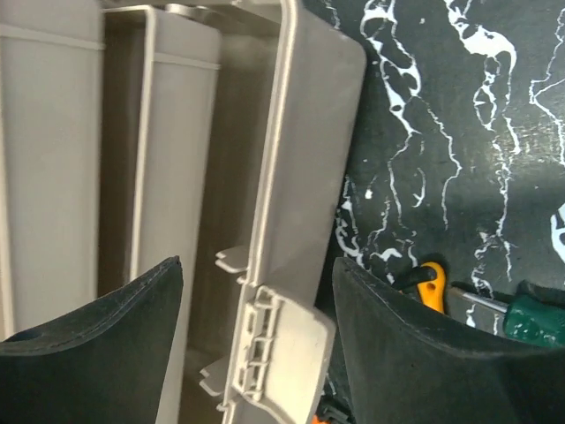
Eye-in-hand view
the green-handled screwdriver @ (558, 322) side relative to gripper (left/right) = right
